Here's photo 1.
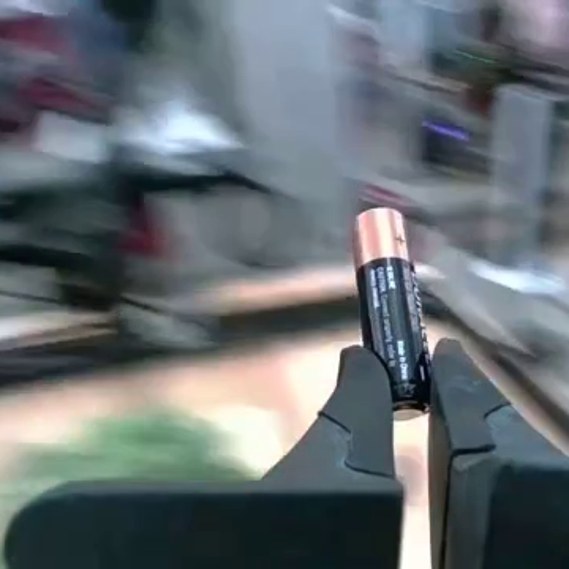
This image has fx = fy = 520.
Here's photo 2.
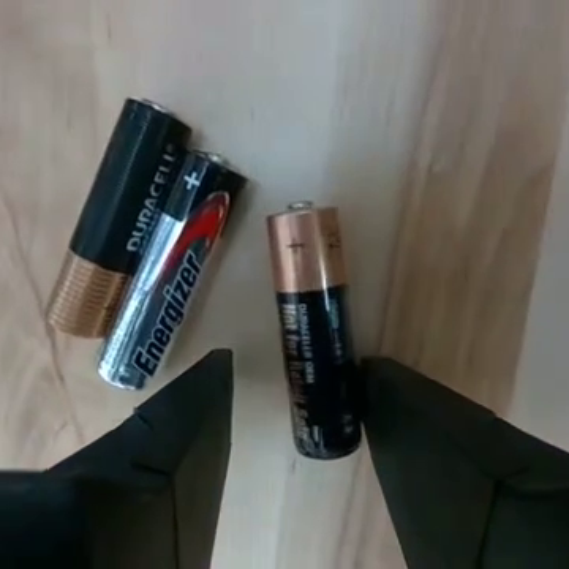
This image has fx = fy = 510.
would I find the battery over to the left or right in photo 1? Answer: right
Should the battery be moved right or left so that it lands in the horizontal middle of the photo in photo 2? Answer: right
